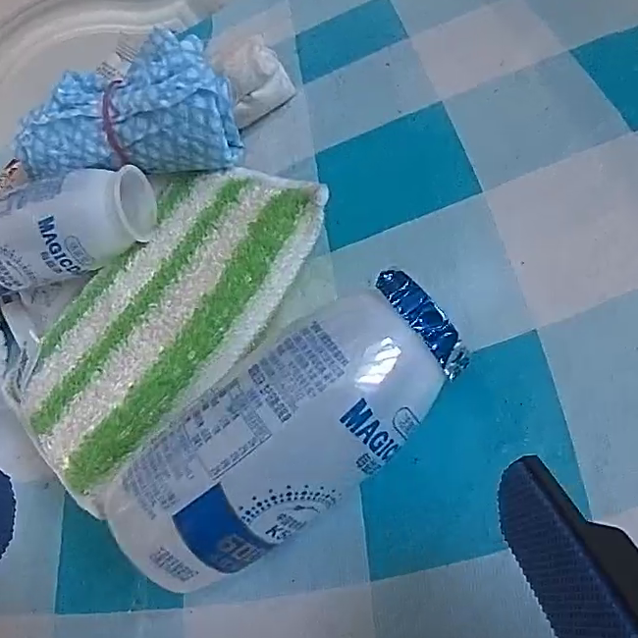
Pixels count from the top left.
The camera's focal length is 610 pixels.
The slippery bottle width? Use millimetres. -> To grasp the slippery bottle, the gripper must open about 39 mm.
